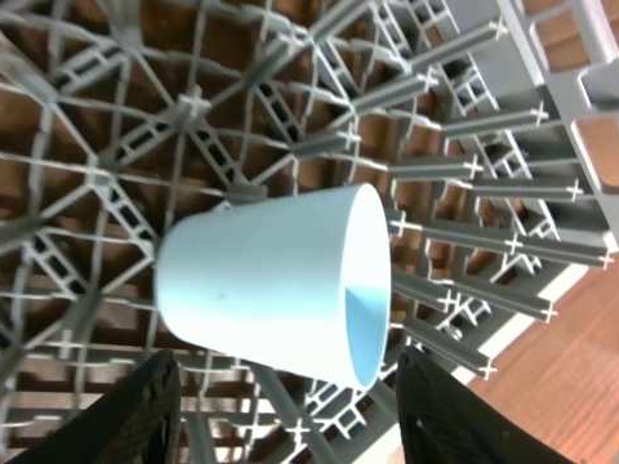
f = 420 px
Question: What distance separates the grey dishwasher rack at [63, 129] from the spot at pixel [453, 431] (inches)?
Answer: 9.7 in

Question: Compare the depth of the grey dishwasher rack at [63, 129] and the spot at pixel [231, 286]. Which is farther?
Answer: The grey dishwasher rack at [63, 129] lies farther out.

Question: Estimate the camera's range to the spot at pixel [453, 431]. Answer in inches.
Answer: I'd say 2.6 in.

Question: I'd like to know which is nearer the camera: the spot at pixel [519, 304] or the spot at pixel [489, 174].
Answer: I'd say the spot at pixel [519, 304].

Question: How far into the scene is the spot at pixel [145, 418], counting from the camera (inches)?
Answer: Around 2.9 in.

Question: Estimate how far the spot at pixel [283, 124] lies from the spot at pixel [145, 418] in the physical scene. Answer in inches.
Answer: The distance is about 8.7 in.

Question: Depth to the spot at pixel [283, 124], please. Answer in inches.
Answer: Depth: 10.6 in.

